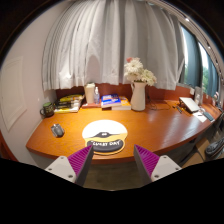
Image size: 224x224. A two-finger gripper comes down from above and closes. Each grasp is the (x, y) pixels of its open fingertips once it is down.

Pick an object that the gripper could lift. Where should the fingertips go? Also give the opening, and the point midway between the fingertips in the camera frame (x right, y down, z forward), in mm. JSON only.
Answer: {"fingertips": [[52, 135], [62, 127]], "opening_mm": 82, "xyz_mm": [-313, 111, 420]}

